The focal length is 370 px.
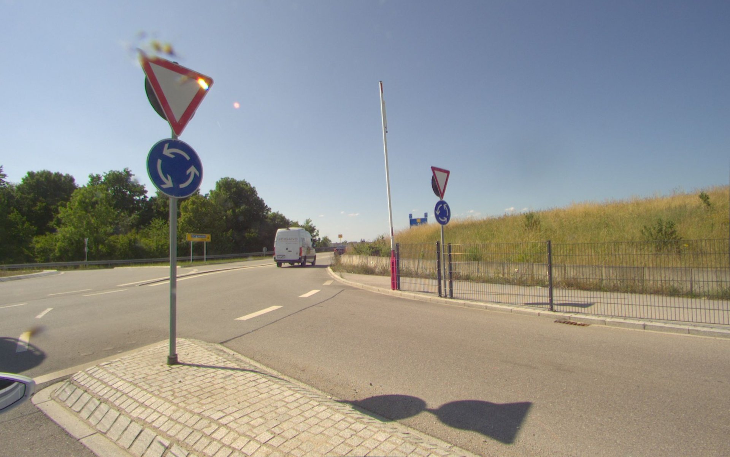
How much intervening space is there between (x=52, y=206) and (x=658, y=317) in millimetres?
68222

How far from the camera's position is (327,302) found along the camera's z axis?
9.08m

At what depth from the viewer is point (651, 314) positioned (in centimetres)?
720

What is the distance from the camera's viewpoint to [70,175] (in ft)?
190

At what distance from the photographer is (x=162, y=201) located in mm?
58082

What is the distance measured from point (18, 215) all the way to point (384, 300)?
5421 cm

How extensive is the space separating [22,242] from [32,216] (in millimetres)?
14843

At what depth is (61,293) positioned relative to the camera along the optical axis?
11.4 m

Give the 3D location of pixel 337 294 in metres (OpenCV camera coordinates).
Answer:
(-0.77, 1.58, 10.31)

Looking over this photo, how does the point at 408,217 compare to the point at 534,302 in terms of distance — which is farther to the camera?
the point at 408,217

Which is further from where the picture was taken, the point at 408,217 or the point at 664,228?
the point at 408,217

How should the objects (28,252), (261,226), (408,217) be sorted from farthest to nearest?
(408,217)
(261,226)
(28,252)

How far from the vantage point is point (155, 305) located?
8.88 metres

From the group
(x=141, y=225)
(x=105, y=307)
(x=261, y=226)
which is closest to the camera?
(x=105, y=307)

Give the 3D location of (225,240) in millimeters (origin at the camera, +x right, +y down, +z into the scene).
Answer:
(-19231, 612, 51378)

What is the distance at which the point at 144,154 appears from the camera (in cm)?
364

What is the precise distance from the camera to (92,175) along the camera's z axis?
192ft

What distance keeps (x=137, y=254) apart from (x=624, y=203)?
45376mm

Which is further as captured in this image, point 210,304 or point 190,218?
point 190,218

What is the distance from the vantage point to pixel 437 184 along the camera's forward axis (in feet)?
29.3

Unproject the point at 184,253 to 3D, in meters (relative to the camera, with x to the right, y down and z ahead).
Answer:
(-22.06, 2.10, 45.60)

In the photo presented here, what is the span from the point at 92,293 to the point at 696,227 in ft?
68.2

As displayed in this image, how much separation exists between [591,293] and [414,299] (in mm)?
5050
